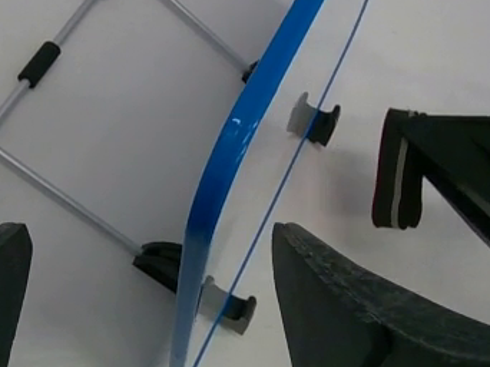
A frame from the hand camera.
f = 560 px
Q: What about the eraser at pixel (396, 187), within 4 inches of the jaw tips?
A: No
